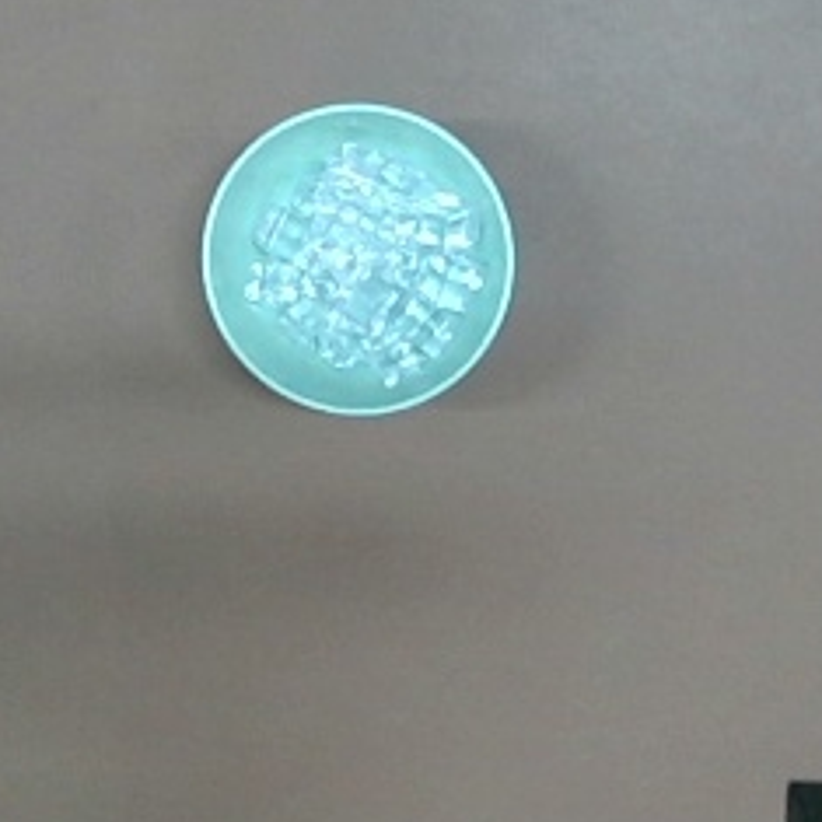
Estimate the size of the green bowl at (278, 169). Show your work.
True size ≈ 13.7 cm
Edges: (358, 106), (358, 414)
Apparent size = 414 - 106 = 308 px
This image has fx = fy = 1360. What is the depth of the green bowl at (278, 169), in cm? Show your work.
Distance = focal length * true size / apparent size = 1360 * 13.7 / 308 = 60.5 cm
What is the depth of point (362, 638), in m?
0.659
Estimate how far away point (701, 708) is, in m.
0.659
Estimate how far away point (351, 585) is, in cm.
65.6
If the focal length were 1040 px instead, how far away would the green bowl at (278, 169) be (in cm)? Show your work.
Distance = focal length * true size / apparent size = 1040 * 13.7 / 308 = 46.3 cm
